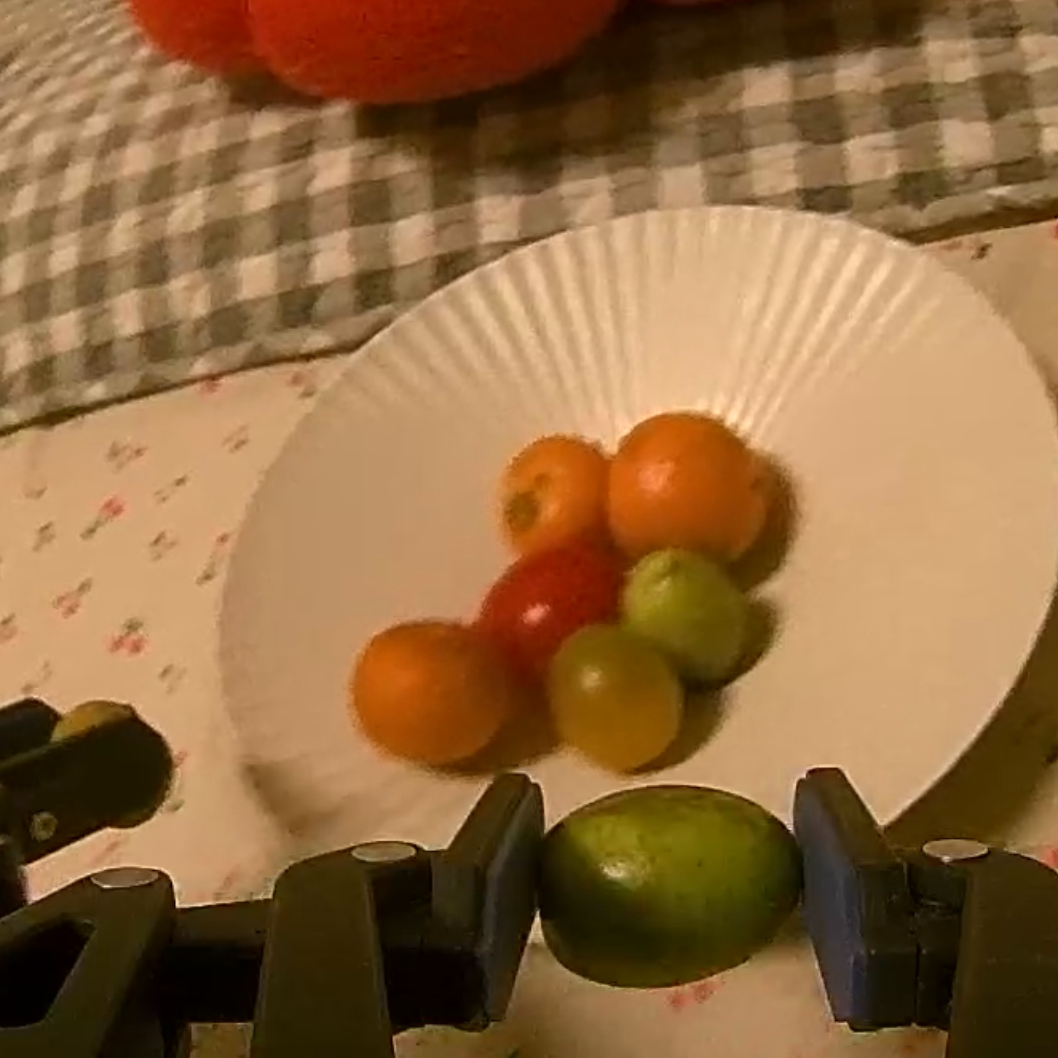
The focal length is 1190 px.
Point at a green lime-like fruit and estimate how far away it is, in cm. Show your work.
Location: (672, 886)
Edges: (671, 785), (671, 986)
Apparent span = 986 - 785 = 201 px
True span ≈ 2.1 cm
Depth = focal length × true span / apparent span = 1190 × 2.1 / 201 = 12.4 cm
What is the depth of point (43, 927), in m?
0.078
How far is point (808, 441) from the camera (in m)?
0.313
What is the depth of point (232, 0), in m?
0.368
